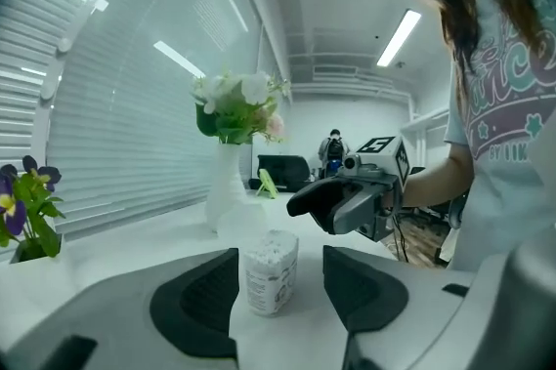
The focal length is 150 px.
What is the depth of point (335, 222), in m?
0.128
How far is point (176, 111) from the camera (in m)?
0.443
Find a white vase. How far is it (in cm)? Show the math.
Pixel: (228, 191)
Edge pixels: (211, 185), (245, 191)
Size in the image = sqrt((245 - 211)^2 + (191 - 185)^2) = 35 px
Actual size ≈ 8.1 cm
Depth = focal length * actual size / size in the image = 150 * 8.1 / 35 = 34.7 cm
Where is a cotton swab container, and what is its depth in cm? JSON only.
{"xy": [273, 293], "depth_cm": 12.0}
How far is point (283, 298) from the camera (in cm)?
13.6
